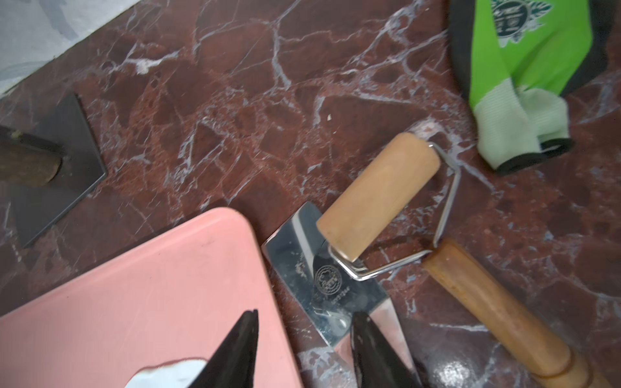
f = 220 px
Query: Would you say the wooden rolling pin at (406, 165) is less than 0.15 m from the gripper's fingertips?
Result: yep
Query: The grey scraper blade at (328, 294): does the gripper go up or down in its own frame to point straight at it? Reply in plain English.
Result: In the tool frame, pointing straight at the grey scraper blade at (328, 294) requires the gripper to move down.
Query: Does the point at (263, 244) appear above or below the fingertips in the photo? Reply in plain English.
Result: The point at (263, 244) appears above the fingertips in the photo.
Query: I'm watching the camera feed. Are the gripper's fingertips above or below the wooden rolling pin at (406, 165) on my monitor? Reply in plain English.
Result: The gripper's fingertips appear below the wooden rolling pin at (406, 165) in the image.
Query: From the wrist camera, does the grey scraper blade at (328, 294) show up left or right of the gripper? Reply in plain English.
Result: The grey scraper blade at (328, 294) lies to the gripper's right.
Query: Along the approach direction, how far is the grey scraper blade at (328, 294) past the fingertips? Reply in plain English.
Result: The gripper's remaining advance to be level with the grey scraper blade at (328, 294) is 6.7 cm.
